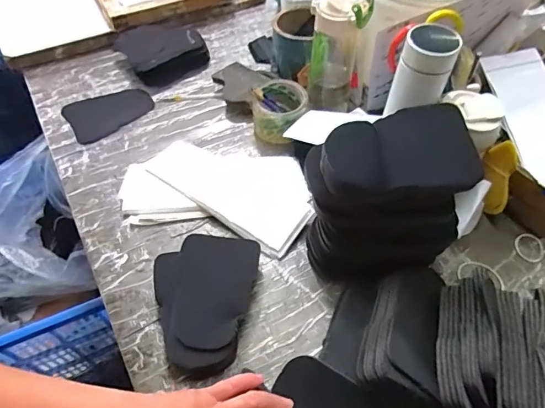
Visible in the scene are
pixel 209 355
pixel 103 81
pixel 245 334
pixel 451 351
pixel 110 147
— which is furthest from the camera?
pixel 103 81

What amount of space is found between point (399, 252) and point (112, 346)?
65.2 centimetres

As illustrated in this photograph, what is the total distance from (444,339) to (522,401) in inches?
3.26

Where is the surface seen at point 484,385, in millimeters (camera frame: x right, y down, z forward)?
(205, 176, 410)

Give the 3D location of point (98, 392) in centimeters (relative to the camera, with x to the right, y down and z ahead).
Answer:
(-14.4, 15.6, 35.2)

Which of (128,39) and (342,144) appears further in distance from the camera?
(128,39)

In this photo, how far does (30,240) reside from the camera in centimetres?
100.1

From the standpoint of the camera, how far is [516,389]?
402mm

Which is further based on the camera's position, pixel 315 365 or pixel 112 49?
pixel 112 49

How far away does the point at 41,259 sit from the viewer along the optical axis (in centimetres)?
88.5

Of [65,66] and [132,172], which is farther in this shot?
[65,66]

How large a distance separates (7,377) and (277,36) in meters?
0.635

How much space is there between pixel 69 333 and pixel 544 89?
3.024 feet

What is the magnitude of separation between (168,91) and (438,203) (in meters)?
0.545

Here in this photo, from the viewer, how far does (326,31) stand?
0.632m

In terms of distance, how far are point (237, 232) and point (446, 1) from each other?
44.4cm

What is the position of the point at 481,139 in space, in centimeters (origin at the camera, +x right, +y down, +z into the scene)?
(26.2, -8.1, 53.3)

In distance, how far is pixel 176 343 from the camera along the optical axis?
0.489m

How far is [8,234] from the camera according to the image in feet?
3.116

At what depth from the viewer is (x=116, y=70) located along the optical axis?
2.676 ft

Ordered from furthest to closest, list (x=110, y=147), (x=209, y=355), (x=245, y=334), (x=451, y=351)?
(x=110, y=147) → (x=245, y=334) → (x=209, y=355) → (x=451, y=351)

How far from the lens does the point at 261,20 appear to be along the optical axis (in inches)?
37.58

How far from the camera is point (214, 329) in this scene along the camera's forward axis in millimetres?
490
